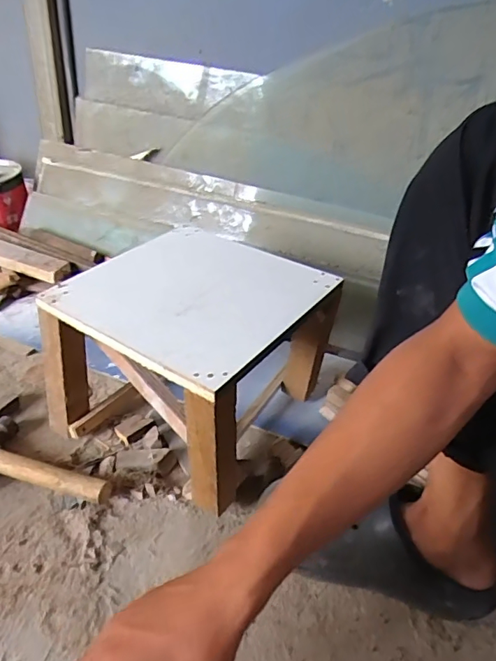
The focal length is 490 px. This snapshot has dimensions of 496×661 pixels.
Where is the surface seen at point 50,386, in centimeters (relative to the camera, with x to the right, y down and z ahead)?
(-26.7, 7.6, 66.2)

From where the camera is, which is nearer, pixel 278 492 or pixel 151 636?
pixel 151 636

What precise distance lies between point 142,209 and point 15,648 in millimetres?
766

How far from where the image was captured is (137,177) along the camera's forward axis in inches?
39.63

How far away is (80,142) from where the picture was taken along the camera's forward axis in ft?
3.734

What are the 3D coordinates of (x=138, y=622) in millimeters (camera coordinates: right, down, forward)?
(-66, 177, 297)

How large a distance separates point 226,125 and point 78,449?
0.642 m

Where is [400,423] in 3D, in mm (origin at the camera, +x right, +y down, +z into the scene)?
(109, 66, 348)

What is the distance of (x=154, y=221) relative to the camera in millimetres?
1009

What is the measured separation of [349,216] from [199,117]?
1.179 ft

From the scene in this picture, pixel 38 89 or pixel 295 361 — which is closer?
pixel 295 361

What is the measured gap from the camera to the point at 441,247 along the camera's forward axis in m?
0.426

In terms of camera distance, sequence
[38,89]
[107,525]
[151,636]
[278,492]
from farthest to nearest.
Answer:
[38,89], [107,525], [278,492], [151,636]

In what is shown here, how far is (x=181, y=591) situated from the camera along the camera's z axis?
309 mm

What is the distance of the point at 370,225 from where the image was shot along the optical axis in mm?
877

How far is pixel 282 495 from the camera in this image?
327 millimetres

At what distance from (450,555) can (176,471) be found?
351 millimetres

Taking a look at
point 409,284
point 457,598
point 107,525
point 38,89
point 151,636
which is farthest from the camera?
point 38,89

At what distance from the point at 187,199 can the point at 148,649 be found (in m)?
0.836

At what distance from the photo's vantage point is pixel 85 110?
3.444ft

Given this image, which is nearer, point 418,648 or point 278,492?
point 278,492

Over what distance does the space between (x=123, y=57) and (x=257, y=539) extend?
989 mm

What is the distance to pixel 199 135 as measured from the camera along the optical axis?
974 mm
